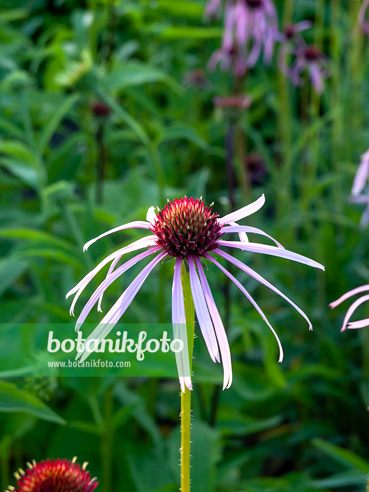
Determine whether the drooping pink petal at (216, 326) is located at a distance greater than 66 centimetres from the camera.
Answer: Nope.
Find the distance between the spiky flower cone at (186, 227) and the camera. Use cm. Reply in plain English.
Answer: The depth of the spiky flower cone at (186, 227) is 29.9 centimetres.
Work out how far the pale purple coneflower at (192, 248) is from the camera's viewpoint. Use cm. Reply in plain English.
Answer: Relative to the camera, the pale purple coneflower at (192, 248) sits at a depth of 29.3 centimetres.
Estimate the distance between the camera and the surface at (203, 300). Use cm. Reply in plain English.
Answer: The distance between the camera and the surface at (203, 300) comes out to 27.1 centimetres.
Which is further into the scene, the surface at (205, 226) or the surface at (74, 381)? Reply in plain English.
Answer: Of the surface at (205, 226) and the surface at (74, 381), the one with the larger depth is the surface at (74, 381).
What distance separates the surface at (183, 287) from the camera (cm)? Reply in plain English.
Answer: The surface at (183, 287) sits 27.7 centimetres from the camera.
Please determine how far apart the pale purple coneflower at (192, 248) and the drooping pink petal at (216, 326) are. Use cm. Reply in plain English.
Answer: From the pale purple coneflower at (192, 248) to the drooping pink petal at (216, 326) it is 3.9 centimetres.
